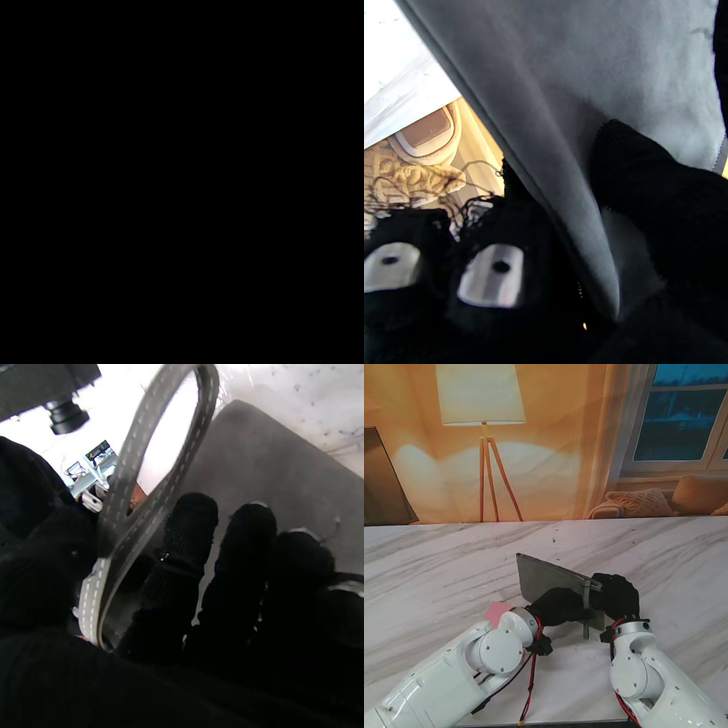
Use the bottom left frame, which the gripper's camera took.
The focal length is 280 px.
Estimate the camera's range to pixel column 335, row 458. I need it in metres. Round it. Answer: 0.18 metres
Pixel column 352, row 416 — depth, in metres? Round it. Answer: 0.15 metres
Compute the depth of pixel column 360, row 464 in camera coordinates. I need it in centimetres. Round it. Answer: 16 centimetres
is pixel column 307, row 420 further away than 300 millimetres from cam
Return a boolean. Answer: false
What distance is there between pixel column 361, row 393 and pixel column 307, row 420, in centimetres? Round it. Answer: 4 centimetres
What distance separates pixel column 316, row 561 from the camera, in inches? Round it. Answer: 3 inches
